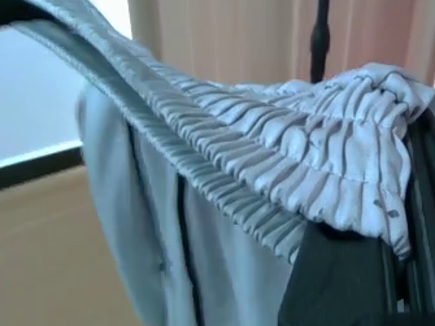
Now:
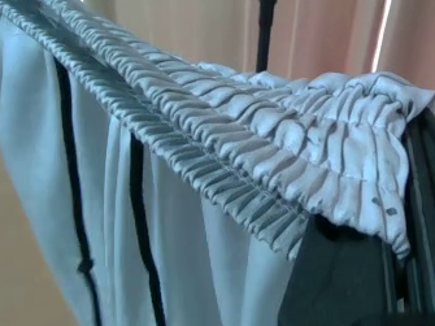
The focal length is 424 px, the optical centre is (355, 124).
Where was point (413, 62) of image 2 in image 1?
out of view
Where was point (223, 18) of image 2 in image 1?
[271, 67]
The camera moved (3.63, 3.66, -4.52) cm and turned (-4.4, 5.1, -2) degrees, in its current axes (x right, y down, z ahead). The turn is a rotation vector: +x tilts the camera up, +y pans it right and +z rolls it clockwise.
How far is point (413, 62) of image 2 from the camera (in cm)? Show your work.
In image 1: out of view, so can't triangulate
Depth by eye ≈ 82.0 cm
